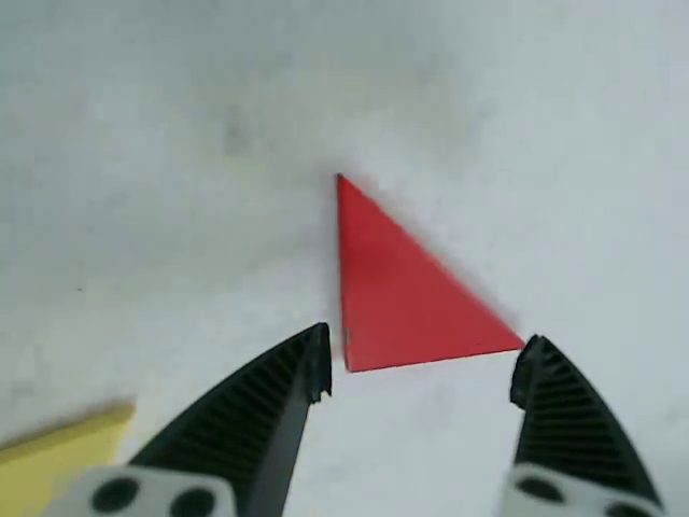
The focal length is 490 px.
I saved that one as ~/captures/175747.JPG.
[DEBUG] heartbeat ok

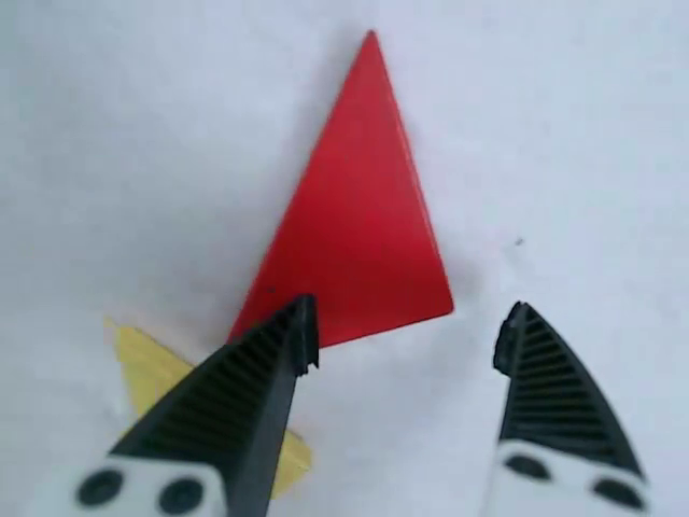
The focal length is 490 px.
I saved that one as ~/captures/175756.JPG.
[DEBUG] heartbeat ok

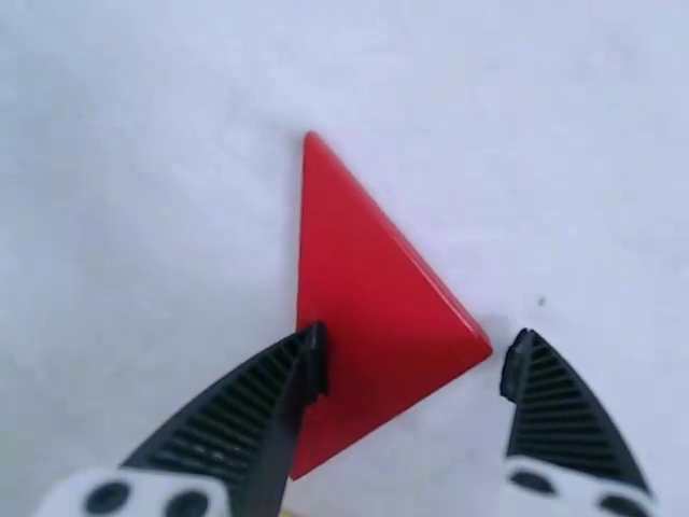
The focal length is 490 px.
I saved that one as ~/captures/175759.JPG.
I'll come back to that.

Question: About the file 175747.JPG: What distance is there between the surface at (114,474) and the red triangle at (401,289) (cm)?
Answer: 12.4cm.

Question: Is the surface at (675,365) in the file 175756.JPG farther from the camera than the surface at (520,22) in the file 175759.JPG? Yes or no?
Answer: Yes.

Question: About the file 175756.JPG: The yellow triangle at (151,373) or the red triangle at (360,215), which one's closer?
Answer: The red triangle.

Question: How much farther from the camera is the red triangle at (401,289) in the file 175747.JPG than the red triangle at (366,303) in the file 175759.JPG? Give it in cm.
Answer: 6.3cm.

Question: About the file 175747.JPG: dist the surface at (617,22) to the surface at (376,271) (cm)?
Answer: 12.2cm.

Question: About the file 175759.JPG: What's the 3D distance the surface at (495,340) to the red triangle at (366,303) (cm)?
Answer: 3.8cm.

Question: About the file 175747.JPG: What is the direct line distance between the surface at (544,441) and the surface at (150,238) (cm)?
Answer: 12.7cm.

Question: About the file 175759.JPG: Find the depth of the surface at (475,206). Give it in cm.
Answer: 11.8cm.

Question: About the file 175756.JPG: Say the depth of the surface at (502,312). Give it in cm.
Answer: 13.6cm.

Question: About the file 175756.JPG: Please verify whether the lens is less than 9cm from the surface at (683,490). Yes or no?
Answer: No.

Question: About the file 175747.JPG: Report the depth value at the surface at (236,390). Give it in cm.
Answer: 10.0cm.

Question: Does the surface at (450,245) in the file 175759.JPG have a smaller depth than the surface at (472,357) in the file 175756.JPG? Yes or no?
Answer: Yes.

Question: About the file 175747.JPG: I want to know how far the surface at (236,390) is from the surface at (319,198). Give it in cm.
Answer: 8.3cm.

